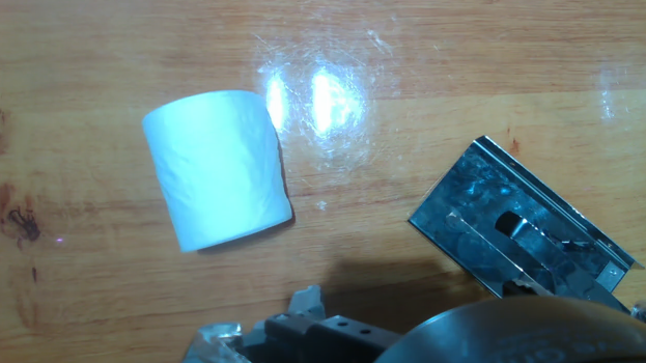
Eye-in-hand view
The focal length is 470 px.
- camera depth of the spot at (x=625, y=220): 42.4 cm.
- point-to-point distance the spot at (x=625, y=220)–the spot at (x=492, y=259): 12.8 cm.
- the spot at (x=130, y=258) depth estimate: 43.2 cm.
- the spot at (x=179, y=67) camera depth: 42.7 cm.
- the spot at (x=599, y=284) → the spot at (x=222, y=228) length: 33.0 cm.
- which farther the spot at (x=222, y=228) or the spot at (x=492, y=259): The spot at (x=492, y=259).
- the spot at (x=599, y=284) distance from viewpoint: 41.2 cm.
- sensor-to-spot at (x=159, y=226) distance: 43.1 cm.
